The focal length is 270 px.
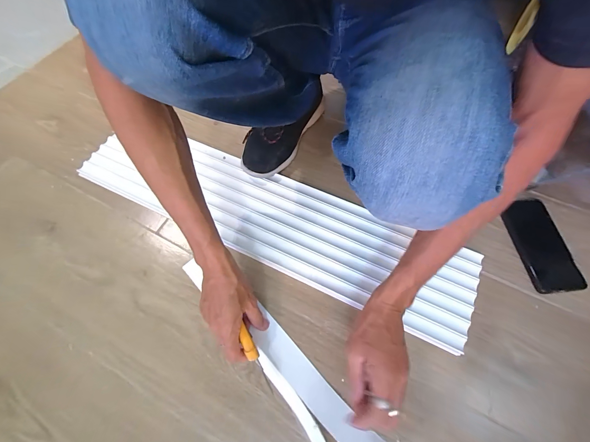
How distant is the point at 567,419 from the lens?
0.381m

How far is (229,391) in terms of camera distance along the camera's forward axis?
0.389 meters

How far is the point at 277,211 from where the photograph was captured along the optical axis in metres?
0.512

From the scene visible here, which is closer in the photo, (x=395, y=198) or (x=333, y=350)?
(x=395, y=198)

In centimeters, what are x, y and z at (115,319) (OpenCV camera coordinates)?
(-29.2, 16.1, 43.4)

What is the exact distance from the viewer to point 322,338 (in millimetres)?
417

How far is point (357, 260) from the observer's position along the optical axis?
463mm

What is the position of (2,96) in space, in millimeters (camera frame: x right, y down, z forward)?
(-712, -304, 648)

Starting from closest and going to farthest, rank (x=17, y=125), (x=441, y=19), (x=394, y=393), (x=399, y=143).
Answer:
(x=399, y=143)
(x=441, y=19)
(x=394, y=393)
(x=17, y=125)

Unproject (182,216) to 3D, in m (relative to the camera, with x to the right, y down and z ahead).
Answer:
(-0.142, -0.005, 0.334)

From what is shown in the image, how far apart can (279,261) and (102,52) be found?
0.357 metres

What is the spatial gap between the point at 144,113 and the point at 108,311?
1.102ft

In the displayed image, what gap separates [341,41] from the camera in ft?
1.192

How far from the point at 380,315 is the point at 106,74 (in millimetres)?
403

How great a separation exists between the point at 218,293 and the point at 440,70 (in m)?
0.335

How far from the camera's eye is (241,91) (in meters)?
0.277

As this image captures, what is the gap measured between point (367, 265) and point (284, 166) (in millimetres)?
255

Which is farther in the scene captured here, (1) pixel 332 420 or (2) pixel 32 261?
(2) pixel 32 261

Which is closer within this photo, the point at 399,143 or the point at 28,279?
the point at 399,143

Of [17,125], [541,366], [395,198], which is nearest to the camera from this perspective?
[395,198]

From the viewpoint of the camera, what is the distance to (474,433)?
1.243 ft

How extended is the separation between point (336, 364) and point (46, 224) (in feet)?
1.934

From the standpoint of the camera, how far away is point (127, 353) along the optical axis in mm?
417
